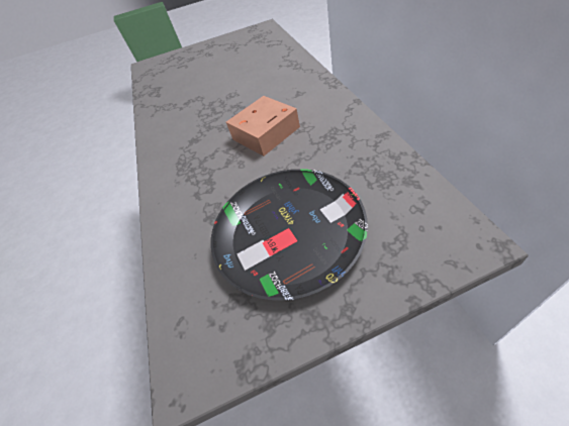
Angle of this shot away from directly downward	40 degrees
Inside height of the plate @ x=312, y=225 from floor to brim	1.9 centimeters
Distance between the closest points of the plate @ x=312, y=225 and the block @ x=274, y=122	8.0 centimeters
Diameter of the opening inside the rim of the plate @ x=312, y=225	24.4 centimeters
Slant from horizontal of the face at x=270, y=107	0 degrees
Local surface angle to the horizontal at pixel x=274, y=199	0 degrees
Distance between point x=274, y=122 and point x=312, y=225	24.8 centimeters
